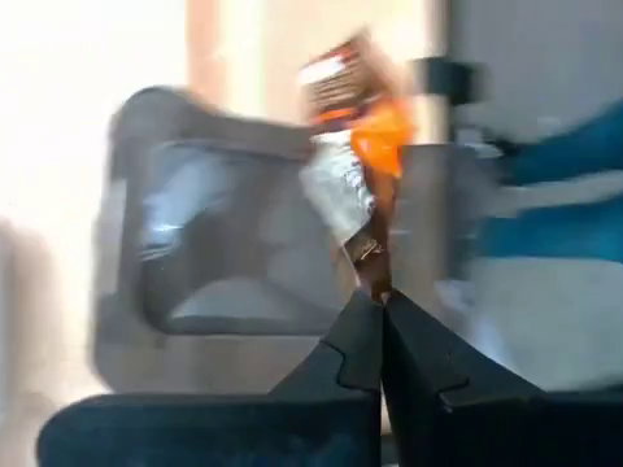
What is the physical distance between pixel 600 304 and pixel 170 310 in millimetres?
1696

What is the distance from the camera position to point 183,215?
0.266m

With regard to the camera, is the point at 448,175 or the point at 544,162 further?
the point at 544,162

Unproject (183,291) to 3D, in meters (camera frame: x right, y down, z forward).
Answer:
(-0.079, 0.036, 0.266)

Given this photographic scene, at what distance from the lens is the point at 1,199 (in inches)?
9.34

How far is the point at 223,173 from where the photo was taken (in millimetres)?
273

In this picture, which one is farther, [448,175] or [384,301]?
[448,175]

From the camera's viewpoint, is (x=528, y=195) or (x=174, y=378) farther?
(x=528, y=195)

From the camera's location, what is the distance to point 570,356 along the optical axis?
1448 mm

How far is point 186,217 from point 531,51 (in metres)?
1.402

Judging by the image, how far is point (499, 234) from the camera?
3.588 feet

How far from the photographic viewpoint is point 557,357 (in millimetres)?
1429

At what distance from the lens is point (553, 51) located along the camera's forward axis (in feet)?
4.320

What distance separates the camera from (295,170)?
0.287 meters

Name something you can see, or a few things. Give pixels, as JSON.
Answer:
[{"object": "sachet", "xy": [366, 253]}]

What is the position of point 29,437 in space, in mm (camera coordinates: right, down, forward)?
(-160, 116, 243)

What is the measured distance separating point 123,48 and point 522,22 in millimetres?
1394

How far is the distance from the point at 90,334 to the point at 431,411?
24.3 cm
